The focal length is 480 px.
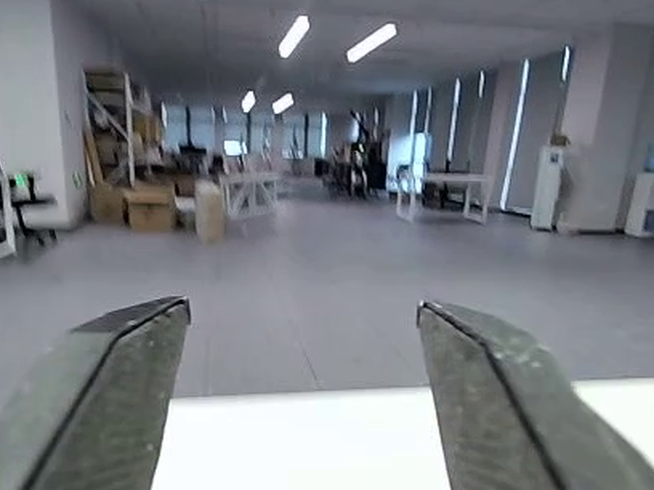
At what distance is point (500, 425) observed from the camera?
0.208 feet

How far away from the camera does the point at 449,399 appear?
0.084 m

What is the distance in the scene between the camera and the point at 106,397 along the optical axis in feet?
0.211

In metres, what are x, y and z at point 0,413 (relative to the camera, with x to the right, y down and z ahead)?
(-0.040, 0.021, 0.057)

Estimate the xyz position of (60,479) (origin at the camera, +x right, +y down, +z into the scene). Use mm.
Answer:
(-30, 27, 53)

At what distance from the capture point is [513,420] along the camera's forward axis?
0.061 meters

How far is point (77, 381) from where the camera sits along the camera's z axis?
0.203ft

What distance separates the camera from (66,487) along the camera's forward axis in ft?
0.176

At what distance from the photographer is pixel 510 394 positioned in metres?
0.063

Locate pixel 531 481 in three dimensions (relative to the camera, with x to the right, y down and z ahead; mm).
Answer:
(24, 28, 56)

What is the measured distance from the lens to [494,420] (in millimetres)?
66

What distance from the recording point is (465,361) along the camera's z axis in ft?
0.252
